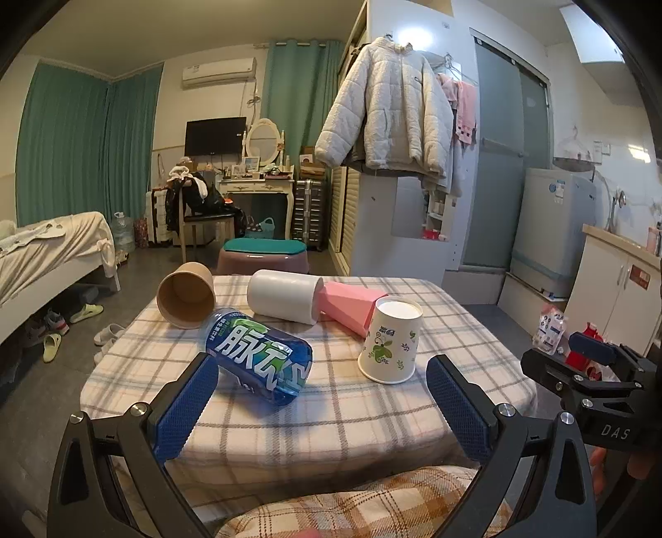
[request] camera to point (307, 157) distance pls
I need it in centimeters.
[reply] 246.9 centimeters
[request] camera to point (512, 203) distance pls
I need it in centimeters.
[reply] 135.3 centimeters
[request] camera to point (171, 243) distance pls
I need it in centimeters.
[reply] 249.7 centimeters
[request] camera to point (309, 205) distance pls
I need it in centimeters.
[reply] 236.8 centimeters
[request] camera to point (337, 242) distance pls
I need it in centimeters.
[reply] 220.2 centimeters
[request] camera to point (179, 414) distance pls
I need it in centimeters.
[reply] 7.0 centimeters
